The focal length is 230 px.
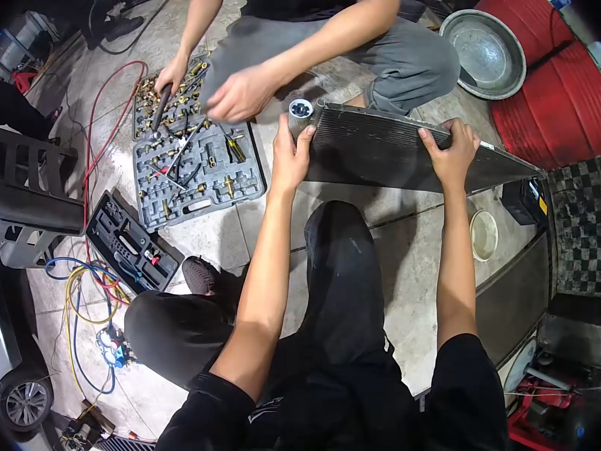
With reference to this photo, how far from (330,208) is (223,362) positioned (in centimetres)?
38.9

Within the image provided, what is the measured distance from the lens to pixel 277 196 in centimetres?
38.2

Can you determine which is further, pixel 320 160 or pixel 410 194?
pixel 410 194

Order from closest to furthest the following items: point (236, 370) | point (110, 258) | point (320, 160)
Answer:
point (236, 370), point (320, 160), point (110, 258)

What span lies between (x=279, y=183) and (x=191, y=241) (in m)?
0.48

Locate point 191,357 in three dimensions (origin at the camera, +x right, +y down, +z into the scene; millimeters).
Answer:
(-148, 178, 250)

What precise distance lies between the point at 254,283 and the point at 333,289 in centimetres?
16.8

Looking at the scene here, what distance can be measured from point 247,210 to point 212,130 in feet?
1.02

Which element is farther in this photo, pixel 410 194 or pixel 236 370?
pixel 410 194

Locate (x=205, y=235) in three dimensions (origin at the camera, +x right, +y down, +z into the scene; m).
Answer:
(-0.311, 0.033, 0.714)

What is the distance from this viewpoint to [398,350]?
2.477ft

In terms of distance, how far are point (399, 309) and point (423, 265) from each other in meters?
0.19

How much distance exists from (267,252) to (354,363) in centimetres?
26.9

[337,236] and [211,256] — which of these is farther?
[211,256]

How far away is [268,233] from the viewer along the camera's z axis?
0.37 metres

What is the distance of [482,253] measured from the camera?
673mm

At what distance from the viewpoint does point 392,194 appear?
2.590ft

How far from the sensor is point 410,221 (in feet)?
2.58

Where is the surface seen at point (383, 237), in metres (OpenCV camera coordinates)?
(0.289, 0.042, 0.771)

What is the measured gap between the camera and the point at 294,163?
36.7 centimetres

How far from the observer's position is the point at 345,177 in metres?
0.68

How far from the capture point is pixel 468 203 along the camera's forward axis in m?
0.84

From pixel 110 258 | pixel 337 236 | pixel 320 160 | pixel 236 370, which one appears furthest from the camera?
pixel 110 258
